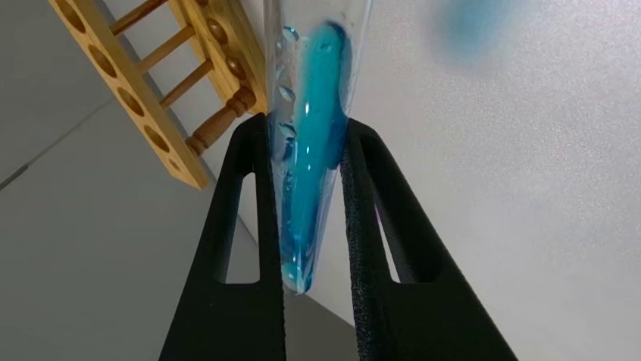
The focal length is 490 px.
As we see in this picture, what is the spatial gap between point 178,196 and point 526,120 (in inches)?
17.76

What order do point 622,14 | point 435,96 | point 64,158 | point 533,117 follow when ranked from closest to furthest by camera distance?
point 622,14 → point 533,117 → point 435,96 → point 64,158

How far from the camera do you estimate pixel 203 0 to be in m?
0.290

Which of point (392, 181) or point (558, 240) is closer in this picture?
point (392, 181)

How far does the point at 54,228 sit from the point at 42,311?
3.73 inches

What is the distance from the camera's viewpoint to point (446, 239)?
336 millimetres

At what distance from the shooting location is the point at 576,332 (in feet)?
1.029

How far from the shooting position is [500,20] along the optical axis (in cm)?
18.8

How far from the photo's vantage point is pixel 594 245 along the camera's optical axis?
247 mm

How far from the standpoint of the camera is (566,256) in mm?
267

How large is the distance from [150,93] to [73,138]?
0.251 m

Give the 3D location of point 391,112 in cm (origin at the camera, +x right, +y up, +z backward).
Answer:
(3.8, 3.8, -27.3)

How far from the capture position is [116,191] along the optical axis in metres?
0.519

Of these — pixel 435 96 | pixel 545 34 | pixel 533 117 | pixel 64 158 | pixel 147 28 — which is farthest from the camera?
pixel 64 158

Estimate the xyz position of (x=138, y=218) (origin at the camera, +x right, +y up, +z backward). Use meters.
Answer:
(-0.211, -0.044, -0.550)

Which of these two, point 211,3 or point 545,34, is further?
point 211,3

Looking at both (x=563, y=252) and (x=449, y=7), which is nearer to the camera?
(x=449, y=7)

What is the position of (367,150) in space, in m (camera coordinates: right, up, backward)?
(0.011, 0.007, -0.121)

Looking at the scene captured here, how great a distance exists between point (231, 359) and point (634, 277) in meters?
0.236

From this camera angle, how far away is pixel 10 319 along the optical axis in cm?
47.6

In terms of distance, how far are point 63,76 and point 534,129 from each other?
40.7 cm

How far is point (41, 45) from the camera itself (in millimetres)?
412

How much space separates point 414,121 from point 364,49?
4.8cm
